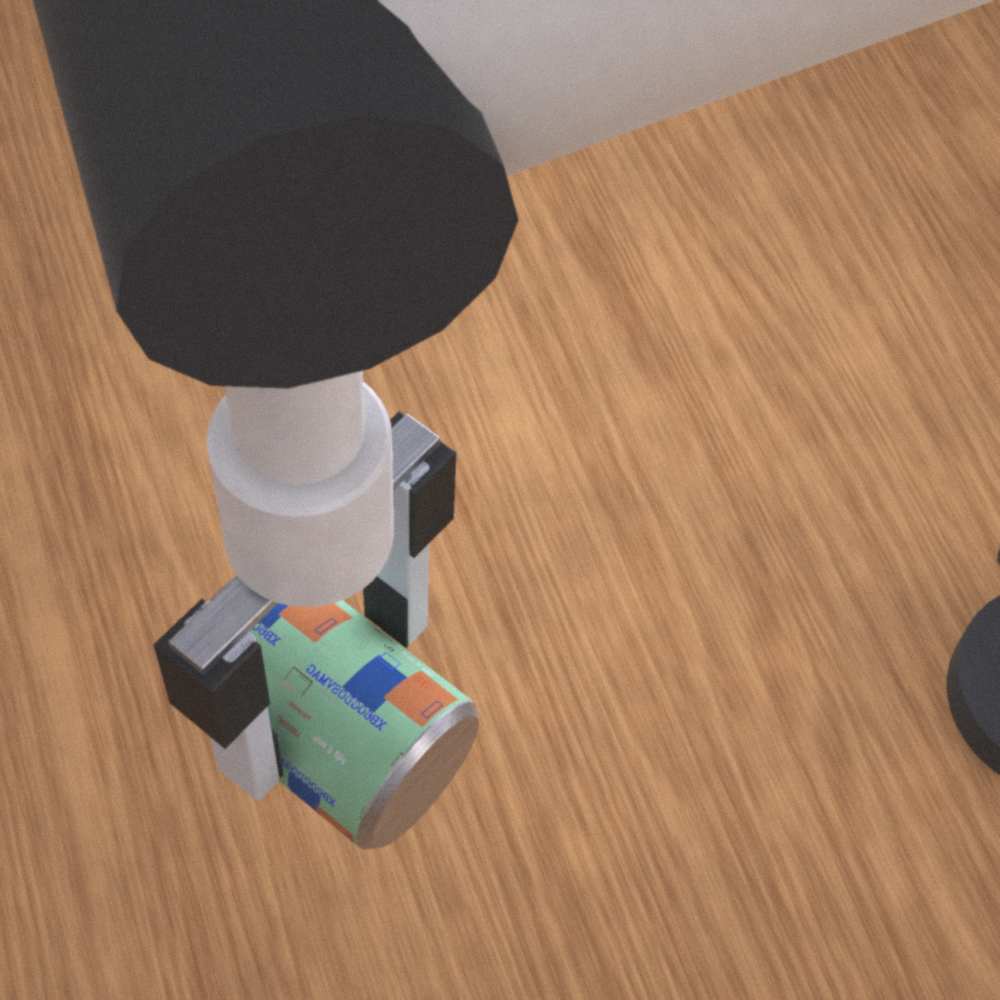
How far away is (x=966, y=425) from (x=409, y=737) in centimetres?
60.3

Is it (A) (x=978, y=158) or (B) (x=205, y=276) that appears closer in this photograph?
(B) (x=205, y=276)

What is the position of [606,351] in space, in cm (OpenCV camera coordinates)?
(7.1, -9.9, 118.5)

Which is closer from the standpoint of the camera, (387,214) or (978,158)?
(387,214)

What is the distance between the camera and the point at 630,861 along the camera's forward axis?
1.008 meters

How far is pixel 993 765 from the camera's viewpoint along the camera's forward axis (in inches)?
40.77

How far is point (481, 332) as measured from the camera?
46.79 inches

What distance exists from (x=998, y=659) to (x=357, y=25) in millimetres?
752

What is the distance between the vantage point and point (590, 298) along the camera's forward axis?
47.48 inches

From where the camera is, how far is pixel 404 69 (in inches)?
15.37

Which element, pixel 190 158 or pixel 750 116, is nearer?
pixel 190 158

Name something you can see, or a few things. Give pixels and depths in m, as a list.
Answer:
- can [360,720]: 0.693 m

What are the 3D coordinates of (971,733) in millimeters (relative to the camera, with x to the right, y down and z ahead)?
(275, 136, 1037)

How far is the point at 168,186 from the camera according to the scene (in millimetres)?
376

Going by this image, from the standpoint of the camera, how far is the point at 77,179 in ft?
4.073

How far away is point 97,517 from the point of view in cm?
110.7

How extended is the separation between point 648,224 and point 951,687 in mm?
392

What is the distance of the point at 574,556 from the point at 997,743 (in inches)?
10.81
